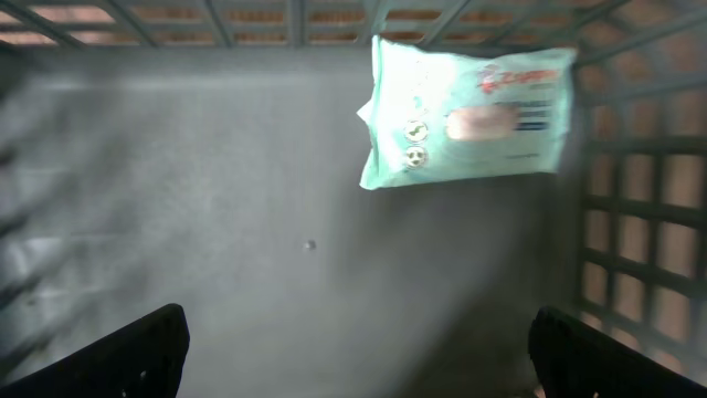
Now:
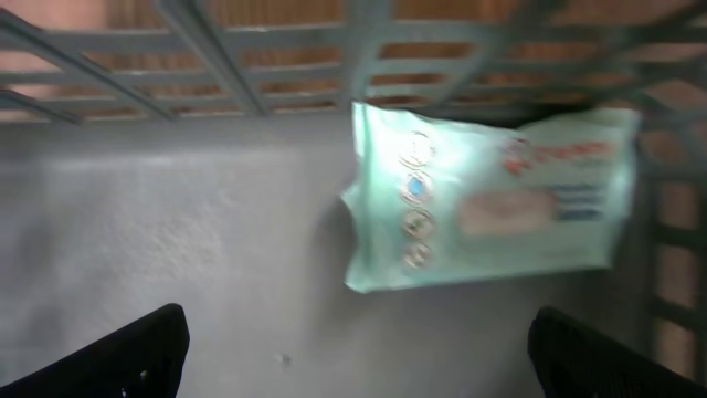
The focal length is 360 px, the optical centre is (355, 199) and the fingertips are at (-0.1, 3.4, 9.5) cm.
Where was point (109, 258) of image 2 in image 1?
[174, 161]
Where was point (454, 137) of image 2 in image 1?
[443, 63]
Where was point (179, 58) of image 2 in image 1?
out of view
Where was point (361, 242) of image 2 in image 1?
[373, 148]
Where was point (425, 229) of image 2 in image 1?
[422, 134]
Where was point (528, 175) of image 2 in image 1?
[497, 93]
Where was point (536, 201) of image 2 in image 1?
[502, 114]
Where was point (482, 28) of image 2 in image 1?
out of view
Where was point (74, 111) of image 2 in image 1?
[158, 34]
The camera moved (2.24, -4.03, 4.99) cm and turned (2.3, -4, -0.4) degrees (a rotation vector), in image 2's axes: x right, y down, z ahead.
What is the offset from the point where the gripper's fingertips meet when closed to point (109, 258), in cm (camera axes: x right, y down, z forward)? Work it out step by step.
Same point in image 1: (174, 161)
Lens distortion: small
With the camera's turn undone = (174, 161) rotated by (-2.3, 4, 0.4) degrees = (205, 175)
Parallax in x = 205 − 109 = 96 px
Pixels from centre = 205 − 355 = -150 px
Depth = (focal length × move right − pixels from centre × move ahead) / parallax = (360 × 2.24 − (-150) × 4.99) / 96 = (806.4 − (-748.5)) / 96 = 1554.9 / 96 = 16.2 cm
Right of the camera = (x − centre x) × depth / focal length = (109 − 355) × 16.2 / 360 = -11.1 cm
Down from the camera = (y − centre y) × depth / focal length = (258 − 199) × 16.2 / 360 = 2.7 cm
Offset = (right, down, depth) − fingertips = (-11.1, 2.7, 16.2) − (-0.1, 3.4, 9.5) = (-11.0, -0.7, 6.7) cm
If I closed now, would that point be between the fingertips? no
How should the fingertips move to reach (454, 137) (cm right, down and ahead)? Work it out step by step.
Same point in image 1: (443, 63)
Lens distortion: small
With the camera's turn undone = (443, 63) rotated by (-2.3, 4, 0.4) degrees = (470, 77)
Parallax in y = 77 − 137 = -60 px
Pixels from centre = 77 − 199 = -122 px
Depth = (focal length × move down − pixels from centre × move ahead) / parallax = (360 × (-4.03) − (-122) × 4.99) / (-60) = (-1450.8 − (-608.78)) / (-60) = -842.02 / (-60) = 14.0 cm
Right of the camera = (x − centre x) × depth / focal length = (454 − 355) × 14.0 / 360 = 3.9 cm
Down from the camera = (y − centre y) × depth / focal length = (137 − 199) × 14.0 / 360 = -2.4 cm
Offset = (right, down, depth) − fingertips = (3.9, -2.4, 14.0) − (-0.1, 3.4, 9.5) = (4.0, -5.8, 4.5) cm
If I closed now, would that point be between the fingertips? no
